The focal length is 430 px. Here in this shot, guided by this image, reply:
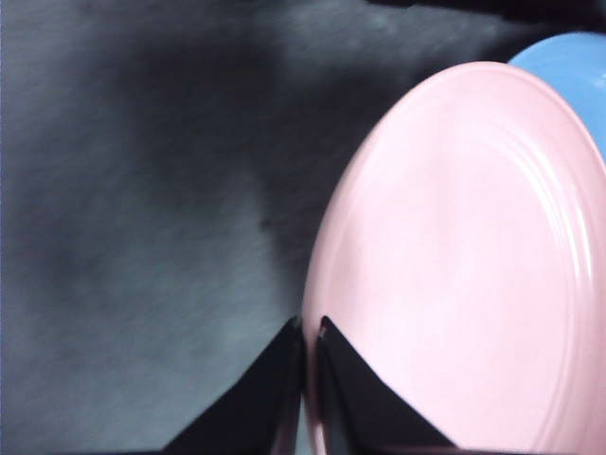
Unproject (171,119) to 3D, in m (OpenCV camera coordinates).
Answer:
(-0.063, -0.049, 0.197)

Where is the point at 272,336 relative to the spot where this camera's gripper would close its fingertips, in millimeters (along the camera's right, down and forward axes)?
(-20, 23, 88)

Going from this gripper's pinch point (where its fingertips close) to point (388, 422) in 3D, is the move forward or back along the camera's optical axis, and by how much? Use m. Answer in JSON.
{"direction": "back", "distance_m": 0.050}

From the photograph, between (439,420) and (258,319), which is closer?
(439,420)

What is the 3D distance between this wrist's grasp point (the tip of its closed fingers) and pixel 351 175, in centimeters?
4.6

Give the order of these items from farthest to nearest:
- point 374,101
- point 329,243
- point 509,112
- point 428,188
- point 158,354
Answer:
1. point 374,101
2. point 158,354
3. point 509,112
4. point 428,188
5. point 329,243

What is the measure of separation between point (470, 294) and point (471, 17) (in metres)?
0.18

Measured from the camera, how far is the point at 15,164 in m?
0.18

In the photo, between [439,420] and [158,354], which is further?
[158,354]

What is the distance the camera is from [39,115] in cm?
18.1

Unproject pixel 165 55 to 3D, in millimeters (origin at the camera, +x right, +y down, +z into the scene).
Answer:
(-66, -79, 197)

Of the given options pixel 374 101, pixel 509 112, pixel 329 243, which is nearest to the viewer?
pixel 329 243

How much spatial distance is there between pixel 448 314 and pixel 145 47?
0.17 metres

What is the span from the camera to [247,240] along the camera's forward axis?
0.21 meters

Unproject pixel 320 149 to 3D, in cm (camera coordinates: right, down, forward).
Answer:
(0.5, -4.0, 22.0)

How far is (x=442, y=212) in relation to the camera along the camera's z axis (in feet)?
0.49

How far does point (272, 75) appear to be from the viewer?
213 millimetres

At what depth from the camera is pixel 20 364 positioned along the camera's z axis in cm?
17.7

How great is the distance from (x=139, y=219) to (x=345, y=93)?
120 millimetres

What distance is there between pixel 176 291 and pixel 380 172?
11.4 cm

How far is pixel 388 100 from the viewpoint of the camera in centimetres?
23.3

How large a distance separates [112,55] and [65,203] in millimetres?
68

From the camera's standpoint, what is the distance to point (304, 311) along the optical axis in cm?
10.9

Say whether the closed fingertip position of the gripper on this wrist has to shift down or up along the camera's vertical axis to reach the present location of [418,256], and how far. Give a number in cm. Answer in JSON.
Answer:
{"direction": "up", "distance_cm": 2.0}

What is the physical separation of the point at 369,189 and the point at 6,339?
0.523 feet

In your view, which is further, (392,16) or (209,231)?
(392,16)

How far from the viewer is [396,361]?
136 mm
